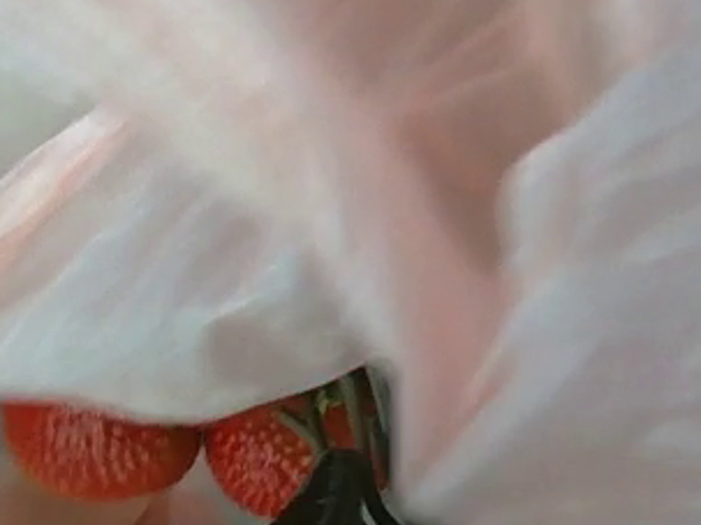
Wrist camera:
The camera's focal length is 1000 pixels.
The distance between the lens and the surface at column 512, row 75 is 147 millimetres.
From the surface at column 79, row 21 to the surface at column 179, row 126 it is 19 millimetres.
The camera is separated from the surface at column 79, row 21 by 138 millimetres.
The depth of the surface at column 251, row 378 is 142 millimetres.
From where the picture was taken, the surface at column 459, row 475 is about 117 millimetres away.
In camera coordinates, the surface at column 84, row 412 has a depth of 152 millimetres.
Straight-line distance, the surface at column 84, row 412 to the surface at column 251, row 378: 29 millimetres.
